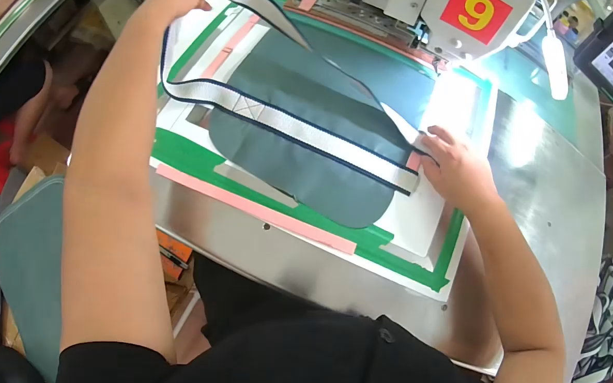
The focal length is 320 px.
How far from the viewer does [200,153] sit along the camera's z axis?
412 mm

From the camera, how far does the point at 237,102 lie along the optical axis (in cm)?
43.1

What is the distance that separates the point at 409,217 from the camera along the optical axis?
1.349 feet

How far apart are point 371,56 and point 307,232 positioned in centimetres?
30.7

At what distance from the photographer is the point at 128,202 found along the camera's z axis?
8.99 inches

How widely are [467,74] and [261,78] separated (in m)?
0.355

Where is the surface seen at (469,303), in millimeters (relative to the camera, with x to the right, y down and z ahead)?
(239, 160, 402)

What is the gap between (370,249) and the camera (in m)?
0.395

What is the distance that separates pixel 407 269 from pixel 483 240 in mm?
107

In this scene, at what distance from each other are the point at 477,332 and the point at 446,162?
0.848 feet

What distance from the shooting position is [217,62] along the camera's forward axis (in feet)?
1.495

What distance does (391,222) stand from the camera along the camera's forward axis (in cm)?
40.7

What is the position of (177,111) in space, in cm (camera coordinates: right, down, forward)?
(-18.6, -11.8, 42.8)

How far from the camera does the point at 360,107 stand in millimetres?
452

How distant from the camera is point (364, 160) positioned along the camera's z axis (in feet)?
1.395

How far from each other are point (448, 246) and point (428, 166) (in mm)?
112

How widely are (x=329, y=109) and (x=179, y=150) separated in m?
0.216

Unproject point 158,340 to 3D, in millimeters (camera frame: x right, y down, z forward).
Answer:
(-102, 102, 186)

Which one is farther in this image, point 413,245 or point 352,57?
point 352,57
